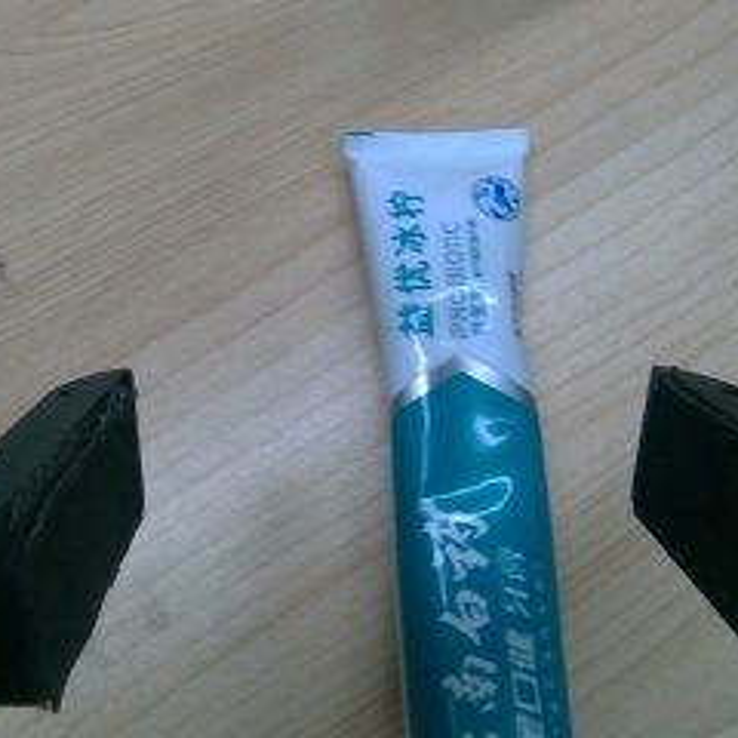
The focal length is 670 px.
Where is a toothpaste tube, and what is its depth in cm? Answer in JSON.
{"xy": [438, 179], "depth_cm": 16.1}
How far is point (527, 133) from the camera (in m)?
0.170
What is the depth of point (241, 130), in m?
0.183
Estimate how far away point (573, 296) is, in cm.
16.5
